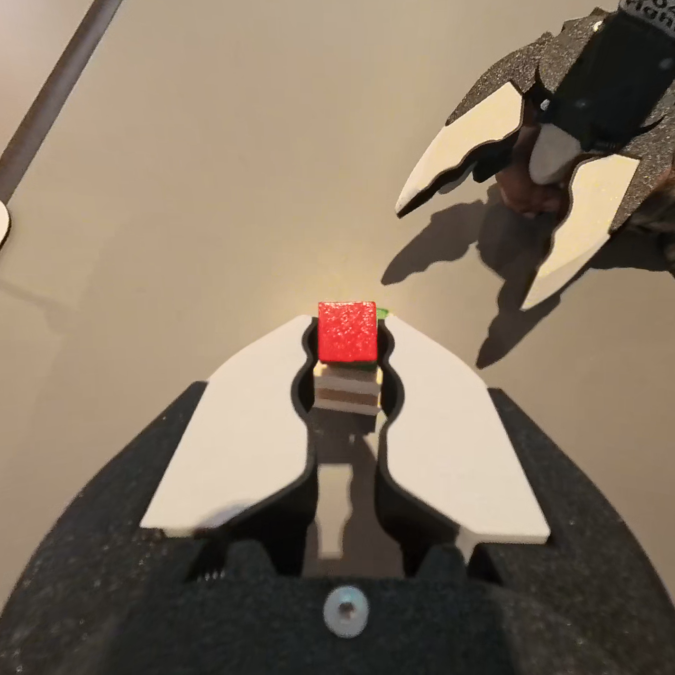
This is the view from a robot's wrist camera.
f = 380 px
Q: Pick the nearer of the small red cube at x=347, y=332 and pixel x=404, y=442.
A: pixel x=404, y=442
